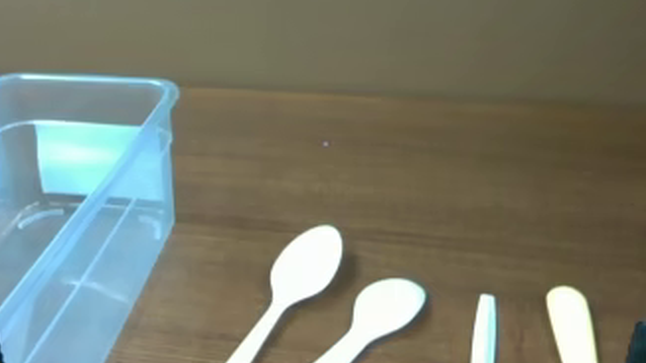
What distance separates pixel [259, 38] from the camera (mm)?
617 mm
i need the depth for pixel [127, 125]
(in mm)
410 mm
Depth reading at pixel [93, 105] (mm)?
406 mm
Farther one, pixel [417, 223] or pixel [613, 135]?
Pixel [613, 135]
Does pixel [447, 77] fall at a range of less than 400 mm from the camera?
No
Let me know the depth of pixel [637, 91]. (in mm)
605 mm
